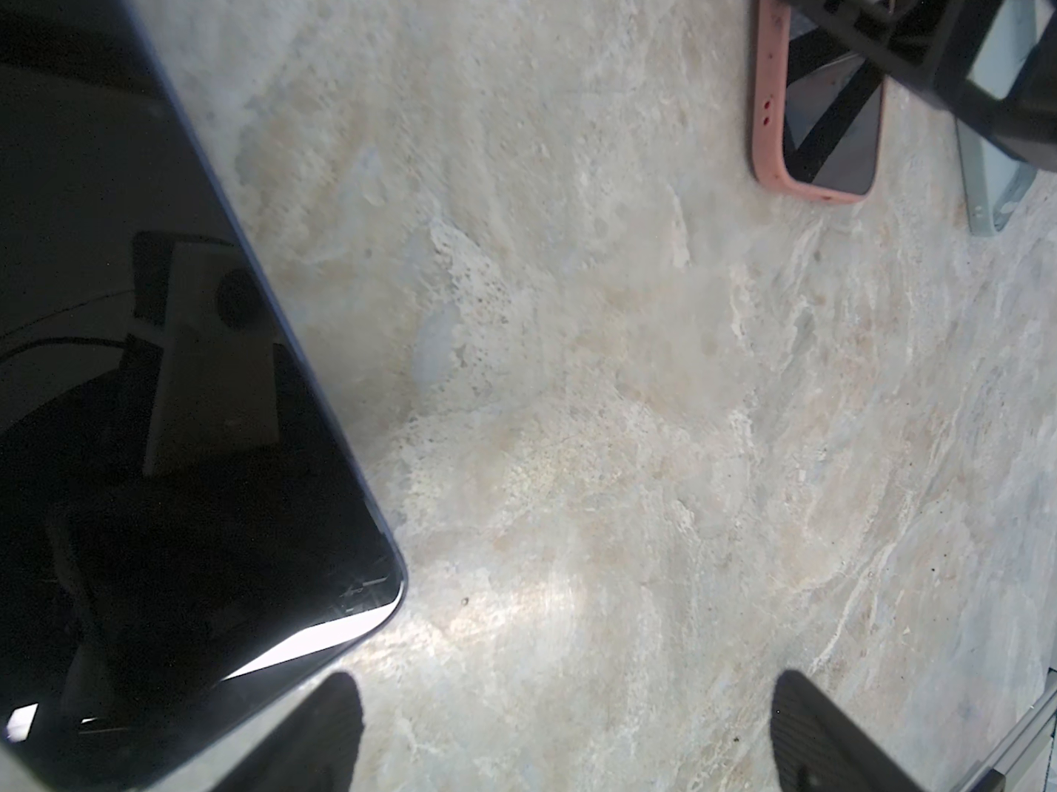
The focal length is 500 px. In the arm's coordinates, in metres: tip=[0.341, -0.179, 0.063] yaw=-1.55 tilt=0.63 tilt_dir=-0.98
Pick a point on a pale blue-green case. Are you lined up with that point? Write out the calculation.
Pale blue-green case: pixel (997, 189)
Spot straight below the gripper: (461, 584)
Error right in the picture ≈ 0.305 m
Error up in the picture ≈ 0.138 m
Picture right, in the arm's axes = (cos(yaw), sin(yaw)) = (cos(-1.55), sin(-1.55)) = (0.021, -1.000)
Picture up, in the arm's axes = (-sin(yaw), cos(yaw)) = (1.000, 0.021)
Move = error right × picture right + error up × picture up = 0.305 × (0.021, -1.000) + 0.138 × (1.000, 0.021) = (0.144, -0.302) m
Target = tip + move = (0.341, -0.179) + (0.144, -0.302) = (0.485, -0.481) m
Distance to move = √(0.144² + (-0.302)²) = 0.335 m
Lined up (within 0.02 m)? 0.335 ≥ 0.02, so no
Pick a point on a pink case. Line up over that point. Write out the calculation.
Pink case: pixel (830, 112)
Spot straight below the gripper: (461, 584)
Error right in the picture ≈ 0.141 m
Error up in the picture ≈ 0.140 m
Picture right, in the arm's axes = (cos(yaw), sin(yaw)) = (cos(-1.55), sin(-1.55)) = (0.021, -1.000)
Picture up, in the arm's axes = (-sin(yaw), cos(yaw)) = (1.000, 0.021)
Move = error right × picture right + error up × picture up = 0.141 × (0.021, -1.000) + 0.140 × (1.000, 0.021) = (0.143, -0.138) m
Target = tip + move = (0.341, -0.179) + (0.143, -0.138) = (0.484, -0.317) m
Distance to move = √(0.143² + (-0.138)²) = 0.199 m
Lined up to begin with (within 0.02 m)? 0.199 ≥ 0.02, so no
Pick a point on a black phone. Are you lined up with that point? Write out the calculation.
Black phone: pixel (99, 420)
Spot straight below the gripper: (461, 584)
Error right in the picture ≈ -0.068 m
Error up in the picture ≈ 0.051 m
Picture right, in the arm's axes = (cos(yaw), sin(yaw)) = (cos(-1.55), sin(-1.55)) = (0.021, -1.000)
Picture up, in the arm's axes = (-sin(yaw), cos(yaw)) = (1.000, 0.021)
Move = error right × picture right + error up × picture up = -0.068 × (0.021, -1.000) + 0.051 × (1.000, 0.021) = (0.050, 0.069) m
Target = tip + move = (0.341, -0.179) + (0.050, 0.069) = (0.391, -0.110) m
Distance to move = √(0.050² + 0.069²) = 0.085 m
Lined up (within 0.02 m)? 0.085 ≥ 0.02, so no
